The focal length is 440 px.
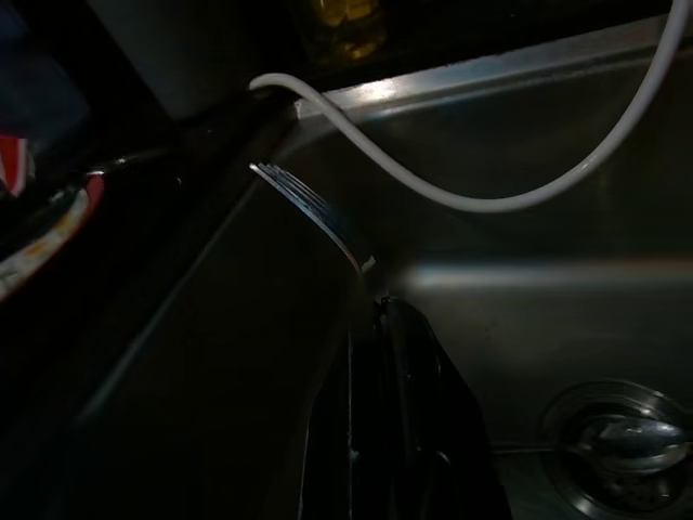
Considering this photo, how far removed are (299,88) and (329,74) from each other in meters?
0.029

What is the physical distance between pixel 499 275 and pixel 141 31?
0.372m

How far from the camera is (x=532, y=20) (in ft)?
1.020

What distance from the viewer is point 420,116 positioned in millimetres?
345

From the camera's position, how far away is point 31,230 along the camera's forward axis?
0.310 meters

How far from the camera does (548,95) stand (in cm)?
30.8

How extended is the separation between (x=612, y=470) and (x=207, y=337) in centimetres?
28.3

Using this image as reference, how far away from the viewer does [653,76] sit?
0.884 feet

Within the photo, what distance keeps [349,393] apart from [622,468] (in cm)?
31.0

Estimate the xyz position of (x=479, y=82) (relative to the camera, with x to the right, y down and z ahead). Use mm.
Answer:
(100, -125, 322)

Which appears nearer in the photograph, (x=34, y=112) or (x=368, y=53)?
(x=368, y=53)

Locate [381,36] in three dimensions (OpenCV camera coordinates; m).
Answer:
(0.032, -0.183, 0.372)

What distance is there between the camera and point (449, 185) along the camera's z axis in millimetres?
373

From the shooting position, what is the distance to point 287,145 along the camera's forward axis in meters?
0.367

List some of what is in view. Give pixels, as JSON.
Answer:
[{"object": "slim stainless-steel fork", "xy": [314, 212]}]

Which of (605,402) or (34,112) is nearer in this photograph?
(605,402)

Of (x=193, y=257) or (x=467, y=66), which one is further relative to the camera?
(x=467, y=66)

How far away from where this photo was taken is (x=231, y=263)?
306mm
